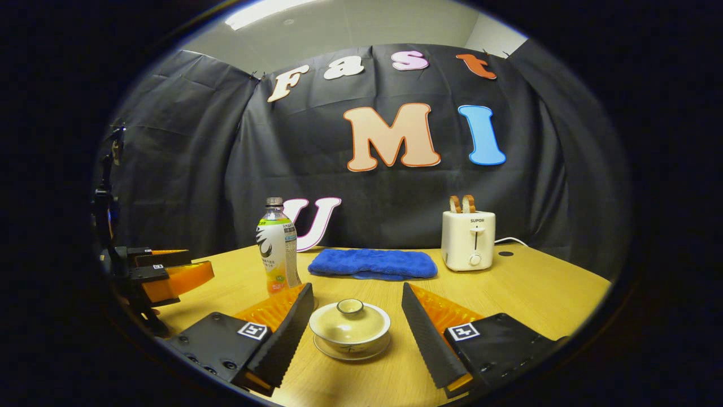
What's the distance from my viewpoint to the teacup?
Roughly 15.6 centimetres.

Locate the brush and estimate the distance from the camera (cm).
Not in the image.

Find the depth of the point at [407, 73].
Roughly 68.3 centimetres.

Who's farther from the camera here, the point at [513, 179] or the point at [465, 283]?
The point at [513, 179].

